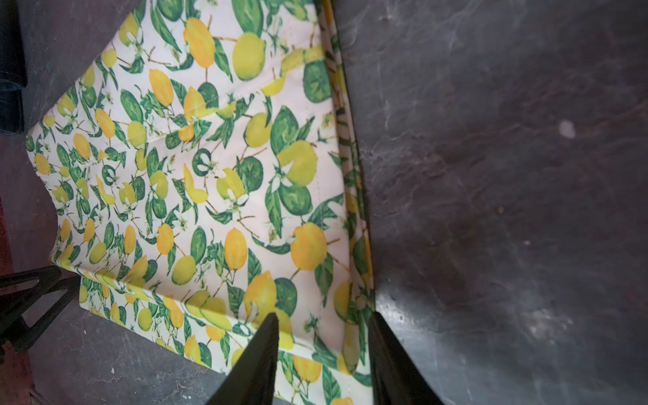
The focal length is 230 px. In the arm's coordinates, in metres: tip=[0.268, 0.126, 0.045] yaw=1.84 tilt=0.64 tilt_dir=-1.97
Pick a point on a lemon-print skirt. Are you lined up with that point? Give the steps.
Lemon-print skirt: pixel (194, 151)
Where the gripper would land if lowered straight down: (331, 310)
Error right in the image ≈ -0.110 m
Error up in the image ≈ 0.074 m
Image right, in the arm's axes = (cos(yaw), sin(yaw)) = (cos(1.84), sin(1.84)) = (-0.266, 0.964)
Image up, in the arm's axes = (-sin(yaw), cos(yaw)) = (-0.964, -0.266)
Move = error right × image right + error up × image up = -0.110 × (-0.266, 0.964) + 0.074 × (-0.964, -0.266) = (-0.042, -0.126) m
Goal = tip + move = (0.268, 0.126) + (-0.042, -0.126) = (0.226, 0.000) m
Length of the move = √((-0.042)² + (-0.126)²) = 0.133 m
Lined up (within 0.02 m)? 0.133 ≥ 0.02, so no
